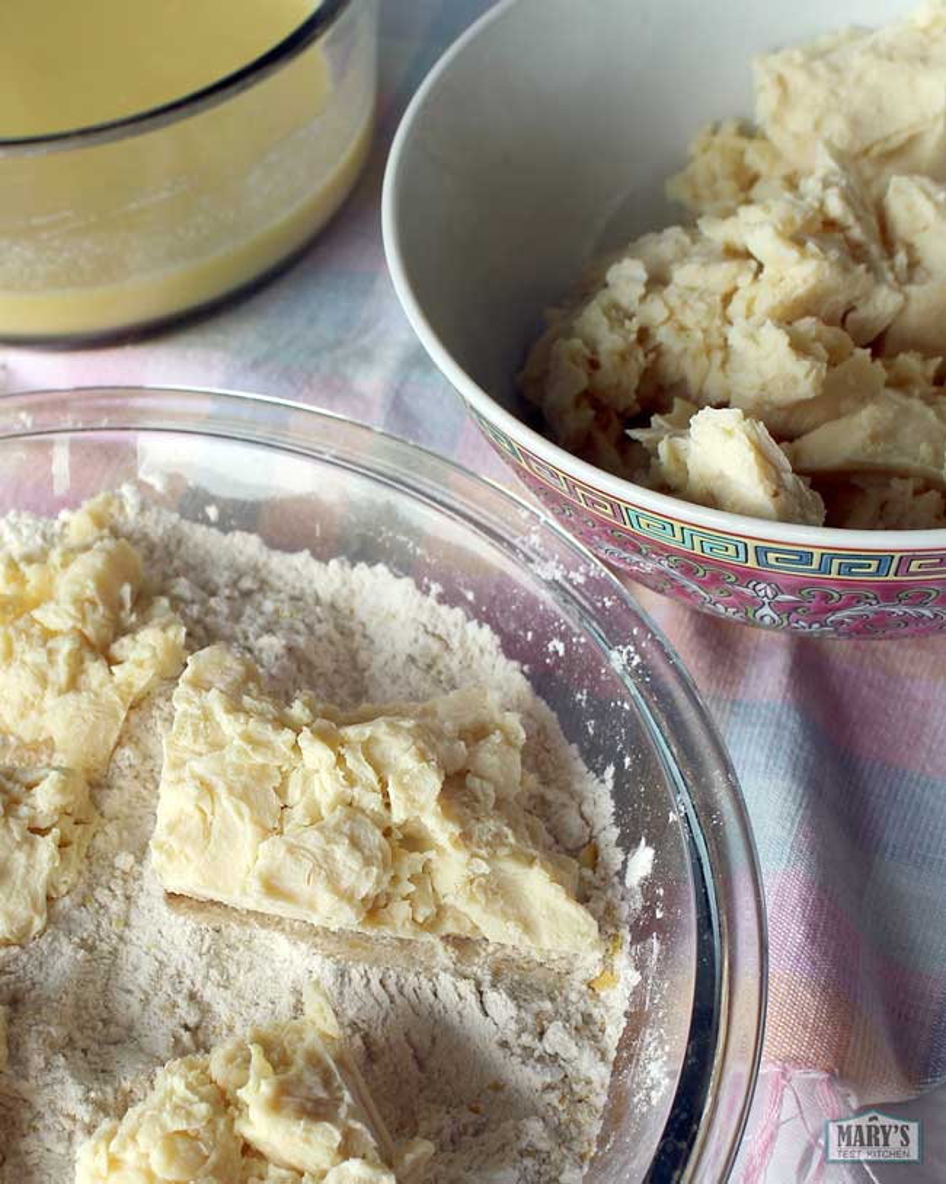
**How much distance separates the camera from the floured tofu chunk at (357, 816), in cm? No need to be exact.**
The camera is 42 cm from the floured tofu chunk at (357, 816).

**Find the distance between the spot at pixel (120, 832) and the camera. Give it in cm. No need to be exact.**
I'd say 44 cm.

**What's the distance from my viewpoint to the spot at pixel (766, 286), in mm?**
Estimated at 455 mm.

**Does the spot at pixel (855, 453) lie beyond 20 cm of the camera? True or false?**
true

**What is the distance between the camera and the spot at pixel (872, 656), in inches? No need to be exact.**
Its depth is about 19 in.

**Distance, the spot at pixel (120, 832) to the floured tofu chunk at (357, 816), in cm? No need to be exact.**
6 cm or so.

